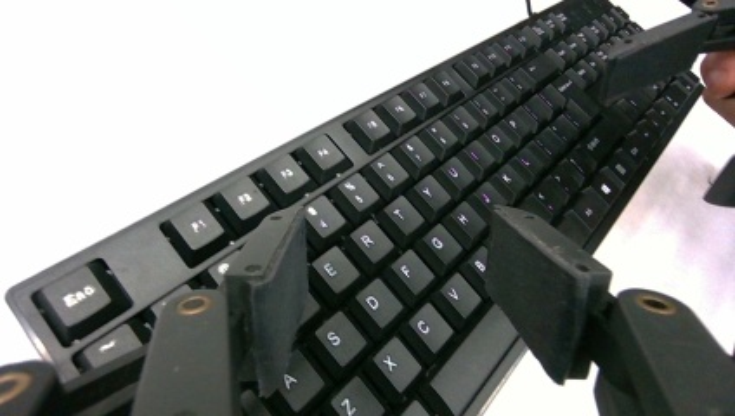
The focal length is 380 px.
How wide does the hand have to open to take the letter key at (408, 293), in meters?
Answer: 0.014 meters
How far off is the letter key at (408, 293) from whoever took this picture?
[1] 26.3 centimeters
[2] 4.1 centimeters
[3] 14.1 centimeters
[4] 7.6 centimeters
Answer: 3
